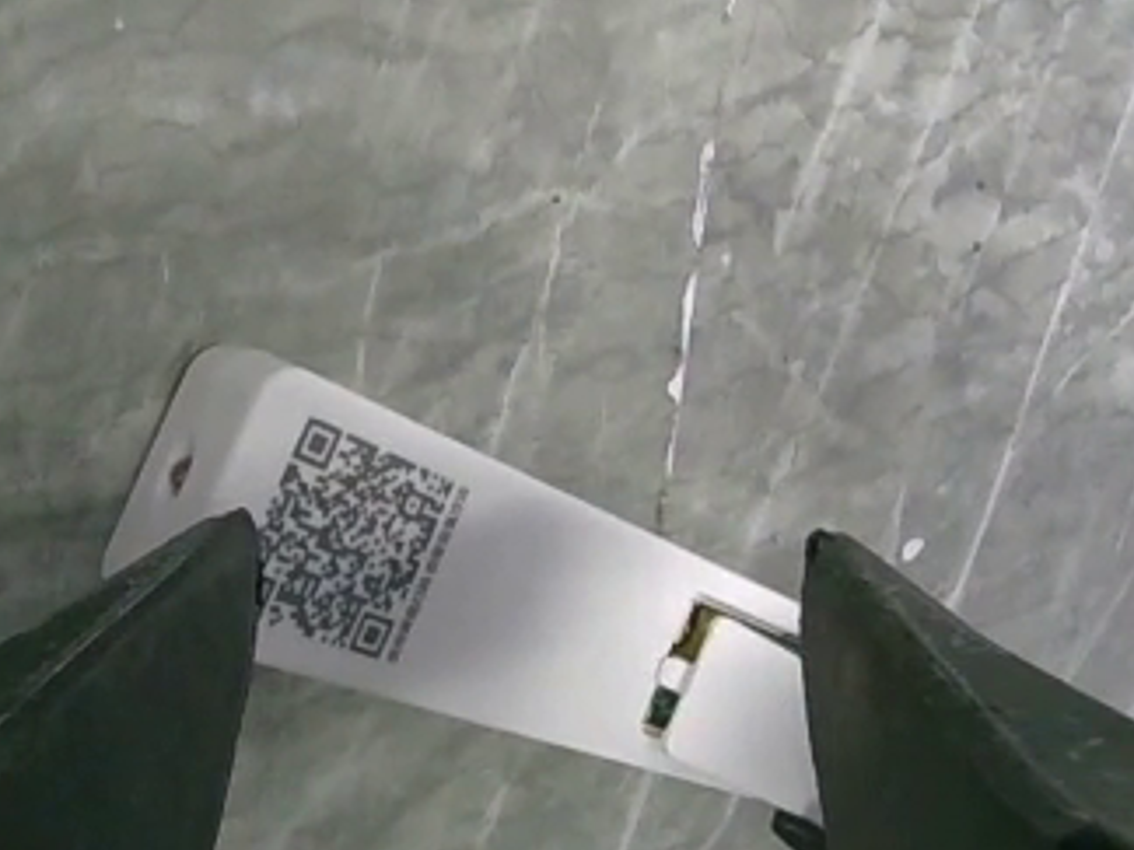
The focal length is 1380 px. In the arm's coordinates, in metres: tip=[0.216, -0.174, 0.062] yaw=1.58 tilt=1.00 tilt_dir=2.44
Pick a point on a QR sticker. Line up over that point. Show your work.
QR sticker: pixel (358, 522)
Going straight down, the gripper lands at: (319, 483)
Offset right in the picture ≈ 0.004 m
Offset up in the picture ≈ -0.005 m
Picture right, in the arm's axes = (cos(yaw), sin(yaw)) = (cos(1.58), sin(1.58)) = (-0.009, 1.000)
Picture up, in the arm's axes = (-sin(yaw), cos(yaw)) = (-1.000, -0.009)
Move = offset right × picture right + offset up × picture up = 0.004 × (-0.009, 1.000) + (-0.005) × (-1.000, -0.009) = (0.005, 0.004) m
Target = tip + move = (0.216, -0.174) + (0.005, 0.004) = (0.221, -0.170) m
Distance to move = √(0.005² + 0.004²) = 0.006 m
Already lined up (within 0.02 m)? 0.006 < 0.02, so yes
